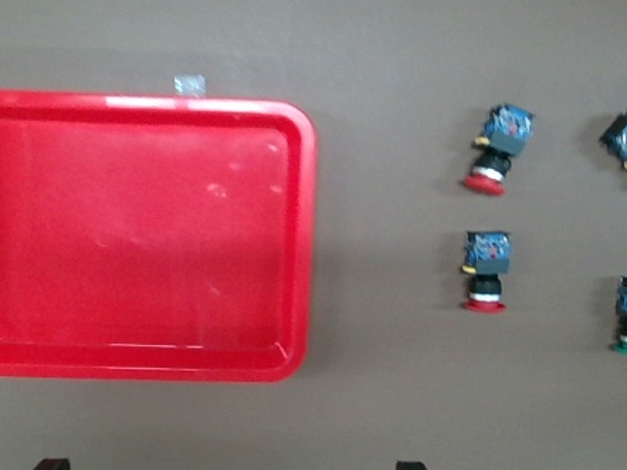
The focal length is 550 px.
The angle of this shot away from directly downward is 11°.
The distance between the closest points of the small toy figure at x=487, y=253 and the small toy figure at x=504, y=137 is 0.036 m.
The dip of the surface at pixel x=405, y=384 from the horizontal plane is 0°.
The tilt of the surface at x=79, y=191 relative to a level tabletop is 1°.
